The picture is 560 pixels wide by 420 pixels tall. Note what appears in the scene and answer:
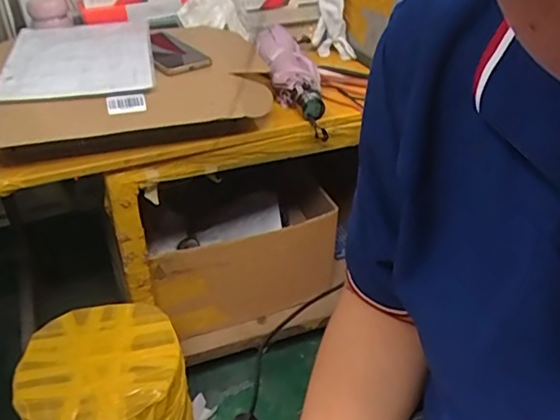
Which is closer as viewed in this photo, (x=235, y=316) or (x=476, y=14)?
(x=476, y=14)

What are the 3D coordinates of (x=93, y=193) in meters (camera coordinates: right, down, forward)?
(-0.427, -0.038, 1.232)

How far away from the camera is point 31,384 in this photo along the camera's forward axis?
71.2cm

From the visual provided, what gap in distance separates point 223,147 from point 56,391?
1.321 feet

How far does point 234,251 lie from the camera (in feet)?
3.221

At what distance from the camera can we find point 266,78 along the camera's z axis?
0.919 metres

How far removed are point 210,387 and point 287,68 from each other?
2.129 ft

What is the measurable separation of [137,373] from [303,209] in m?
0.612

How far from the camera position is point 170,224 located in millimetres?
1160

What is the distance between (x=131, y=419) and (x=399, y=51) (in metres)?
0.590

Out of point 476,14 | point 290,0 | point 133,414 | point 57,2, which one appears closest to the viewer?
point 476,14

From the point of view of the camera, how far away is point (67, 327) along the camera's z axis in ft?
2.590

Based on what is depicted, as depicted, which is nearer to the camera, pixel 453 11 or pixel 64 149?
pixel 453 11

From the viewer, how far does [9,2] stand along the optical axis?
1039 millimetres

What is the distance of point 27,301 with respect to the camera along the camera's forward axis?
1274 millimetres

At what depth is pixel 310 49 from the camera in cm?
107.5

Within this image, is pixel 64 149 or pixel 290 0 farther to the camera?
pixel 290 0

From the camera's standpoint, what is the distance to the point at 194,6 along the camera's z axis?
0.991m

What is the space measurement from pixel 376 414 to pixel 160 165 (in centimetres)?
52.7

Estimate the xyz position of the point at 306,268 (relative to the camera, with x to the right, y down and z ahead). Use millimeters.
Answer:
(52, 117, 1077)

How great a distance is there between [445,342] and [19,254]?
3.894ft

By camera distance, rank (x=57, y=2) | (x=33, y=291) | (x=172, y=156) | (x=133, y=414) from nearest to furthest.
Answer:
(x=133, y=414), (x=172, y=156), (x=57, y=2), (x=33, y=291)

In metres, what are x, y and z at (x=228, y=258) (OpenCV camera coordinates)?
(-0.094, 0.089, 0.985)
